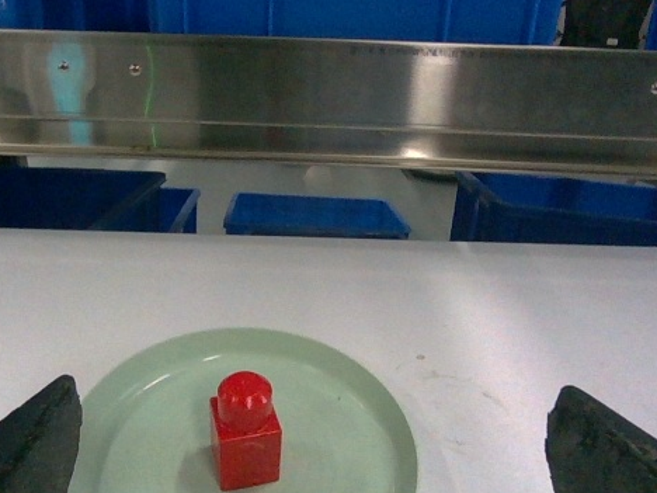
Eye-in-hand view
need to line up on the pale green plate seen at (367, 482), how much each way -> To point right at the pale green plate seen at (367, 482), I need to shift 2 inches to the right and 7 inches down.
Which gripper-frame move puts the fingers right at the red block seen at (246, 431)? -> Getting the fingertips onto the red block seen at (246, 431) requires moving 1 inch to the left, 5 inches down and 5 inches forward.
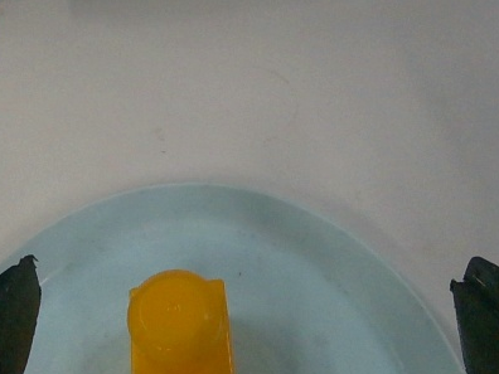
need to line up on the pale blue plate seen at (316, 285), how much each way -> To point right at the pale blue plate seen at (316, 285), I need to shift 1 inch to the right and 3 inches down.
